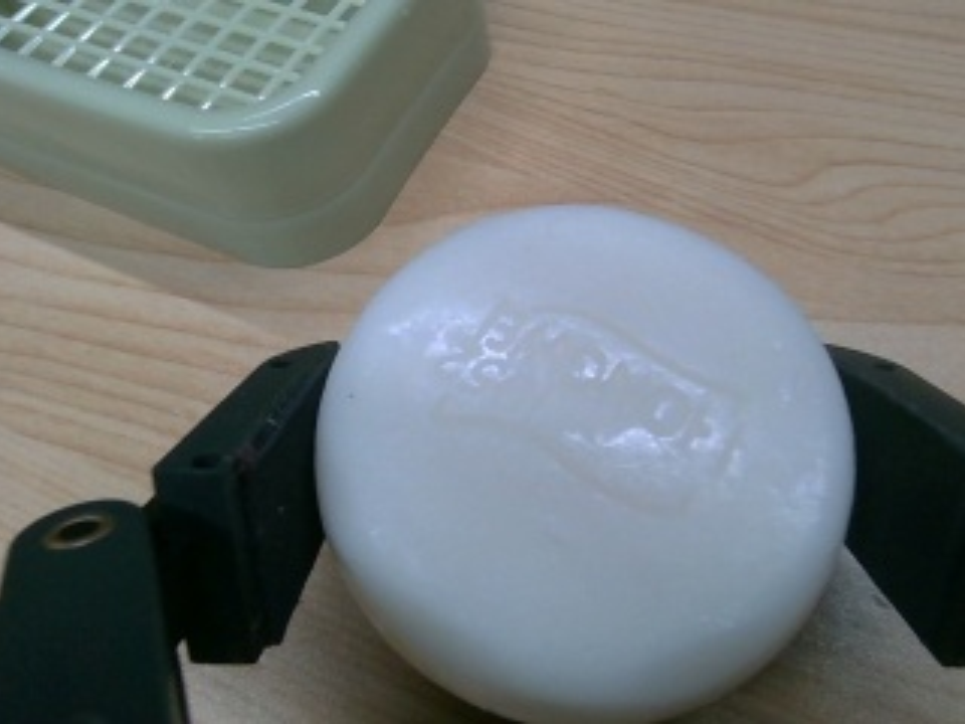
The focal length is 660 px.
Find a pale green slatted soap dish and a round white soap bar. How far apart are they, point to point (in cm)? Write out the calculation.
Pale green slatted soap dish: at (236, 116), depth ≈ 10.6 cm
Round white soap bar: at (583, 457), depth ≈ 7.1 cm
Difference in the image plane ≈ 7.3 cm
Depth difference = 10.6 − 7.1 = 3.5 cm
Distance = √(difference in the image plane² + depth difference²) = √(7.3² + 3.5²) = 8.1 cm
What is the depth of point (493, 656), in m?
0.065
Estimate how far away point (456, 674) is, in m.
0.066
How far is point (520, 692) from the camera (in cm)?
6.4
